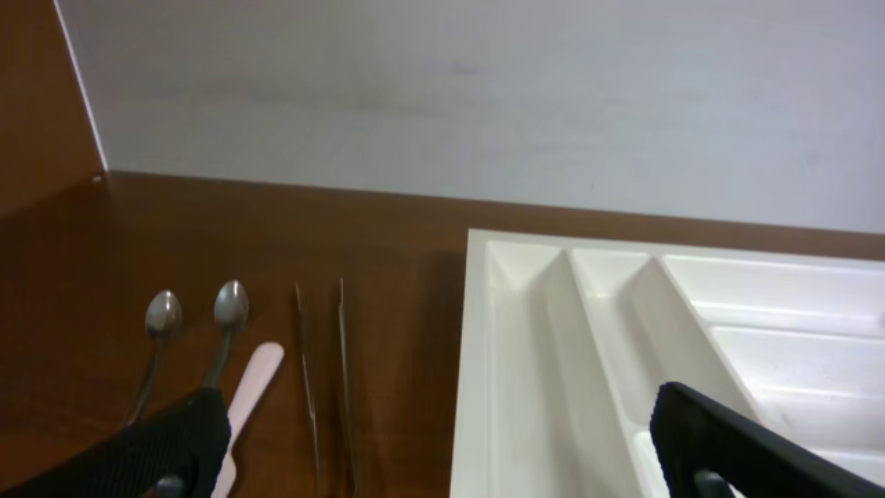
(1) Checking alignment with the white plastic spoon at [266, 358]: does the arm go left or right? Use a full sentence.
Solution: To grasp the white plastic spoon at [266, 358], the jaws have to slide left.
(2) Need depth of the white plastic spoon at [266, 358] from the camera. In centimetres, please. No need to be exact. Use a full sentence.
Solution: In camera coordinates, the white plastic spoon at [266, 358] has a depth of 33 centimeters.
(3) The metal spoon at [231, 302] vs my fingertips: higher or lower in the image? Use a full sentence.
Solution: The metal spoon at [231, 302] is higher in the image.
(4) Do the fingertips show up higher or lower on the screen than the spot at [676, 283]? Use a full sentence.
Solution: The fingertips are lower in the picture.
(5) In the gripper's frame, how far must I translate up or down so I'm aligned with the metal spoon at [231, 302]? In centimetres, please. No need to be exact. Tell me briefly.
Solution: Go 13 centimeters down.
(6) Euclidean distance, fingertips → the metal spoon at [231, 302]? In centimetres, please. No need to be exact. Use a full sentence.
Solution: From the end effector fingertips to the metal spoon at [231, 302] it is 33 centimeters.
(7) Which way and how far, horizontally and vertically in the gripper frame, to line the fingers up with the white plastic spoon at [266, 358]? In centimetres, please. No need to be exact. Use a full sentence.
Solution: It's 13 centimeters to the left and 15 centimeters down in the gripper's frame.
